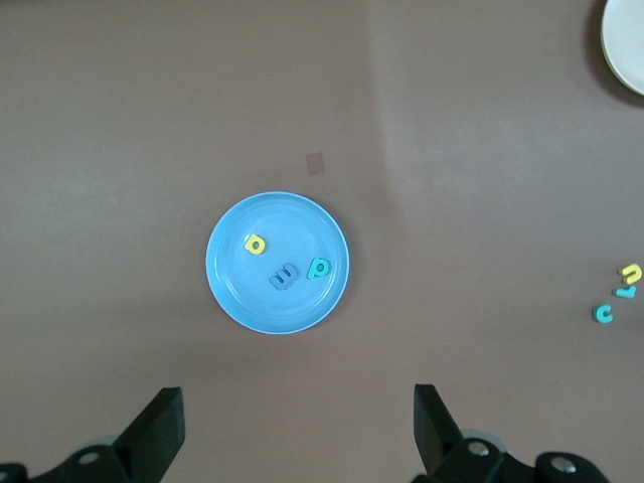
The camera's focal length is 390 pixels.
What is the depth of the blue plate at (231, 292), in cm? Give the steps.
Physical size ≈ 19.9 cm
Edges: (205, 263), (349, 263)
Size in pixels = 349 - 205 = 144 px
Distance = focal length * physical size / size in pixels = 390 * 19.9 / 144 = 53.9 cm
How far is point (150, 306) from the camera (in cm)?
56.9
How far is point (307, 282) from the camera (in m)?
0.56
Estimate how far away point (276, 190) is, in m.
0.55
